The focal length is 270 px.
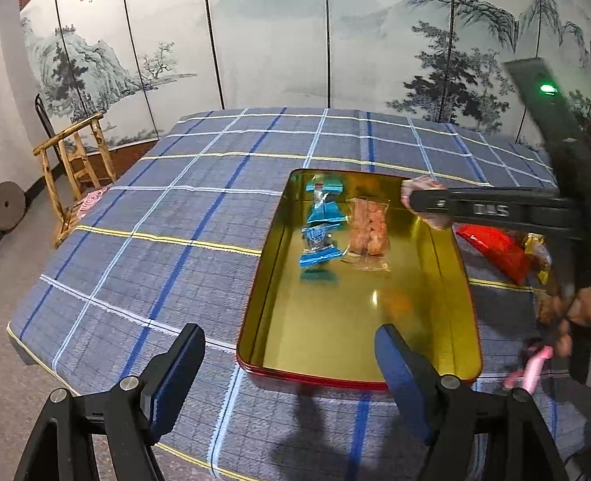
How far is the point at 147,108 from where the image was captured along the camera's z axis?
48.65 inches

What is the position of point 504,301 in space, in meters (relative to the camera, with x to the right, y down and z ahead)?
(0.230, 0.063, 0.228)

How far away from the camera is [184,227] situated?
0.327 meters

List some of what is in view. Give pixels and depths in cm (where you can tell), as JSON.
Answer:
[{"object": "orange snack packet", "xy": [369, 230], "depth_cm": 28.7}, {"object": "wooden chair", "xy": [76, 168]}, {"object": "red packet", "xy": [495, 252], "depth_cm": 26.2}]

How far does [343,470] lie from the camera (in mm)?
140

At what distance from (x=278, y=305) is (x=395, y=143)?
0.401m

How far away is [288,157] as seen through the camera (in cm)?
44.0

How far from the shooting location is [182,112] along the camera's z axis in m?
1.220

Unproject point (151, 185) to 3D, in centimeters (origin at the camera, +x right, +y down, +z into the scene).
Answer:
(-24.6, -9.8, 41.5)

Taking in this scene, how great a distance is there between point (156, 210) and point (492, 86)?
52.67 inches

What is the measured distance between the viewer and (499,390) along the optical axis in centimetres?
16.3

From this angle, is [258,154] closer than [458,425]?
No

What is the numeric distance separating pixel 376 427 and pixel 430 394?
0.133 m

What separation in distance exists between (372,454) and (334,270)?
0.580 ft

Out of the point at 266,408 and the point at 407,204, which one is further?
the point at 407,204

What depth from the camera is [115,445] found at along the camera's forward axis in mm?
43

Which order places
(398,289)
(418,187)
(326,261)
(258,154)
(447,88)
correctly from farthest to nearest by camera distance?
(447,88), (258,154), (326,261), (398,289), (418,187)

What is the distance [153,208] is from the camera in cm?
36.6
